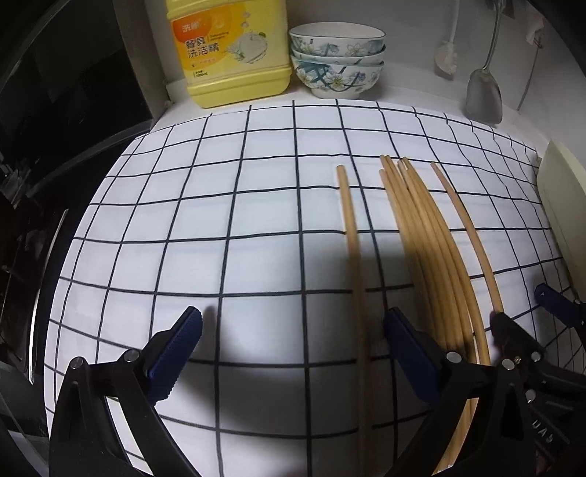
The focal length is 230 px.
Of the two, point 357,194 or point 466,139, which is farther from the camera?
point 466,139

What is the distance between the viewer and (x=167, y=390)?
0.200 feet

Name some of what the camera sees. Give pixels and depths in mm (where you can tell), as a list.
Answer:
- yellow detergent bottle (228, 47)
- checked cloth (219, 220): 150 mm
- dark stove (35, 183)
- metal spatula (483, 95)
- brush (447, 54)

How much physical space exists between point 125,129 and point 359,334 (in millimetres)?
396

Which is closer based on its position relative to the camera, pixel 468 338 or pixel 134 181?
pixel 468 338

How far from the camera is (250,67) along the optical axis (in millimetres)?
209

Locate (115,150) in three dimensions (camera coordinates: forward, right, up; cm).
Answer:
(23.6, -26.0, 13.1)

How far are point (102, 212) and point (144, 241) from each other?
0.231 ft

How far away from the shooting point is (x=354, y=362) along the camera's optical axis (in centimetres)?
9.9

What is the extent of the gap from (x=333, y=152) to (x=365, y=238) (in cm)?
8.8

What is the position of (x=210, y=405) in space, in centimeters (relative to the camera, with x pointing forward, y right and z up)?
(8.8, -4.3, -8.7)

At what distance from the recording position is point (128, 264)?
0.13 m

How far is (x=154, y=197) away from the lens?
16.5 cm

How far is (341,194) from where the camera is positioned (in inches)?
6.14

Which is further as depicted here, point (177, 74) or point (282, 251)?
point (177, 74)

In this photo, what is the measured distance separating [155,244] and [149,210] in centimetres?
3.8

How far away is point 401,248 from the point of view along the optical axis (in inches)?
5.16

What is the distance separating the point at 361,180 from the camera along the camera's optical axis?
6.42 inches
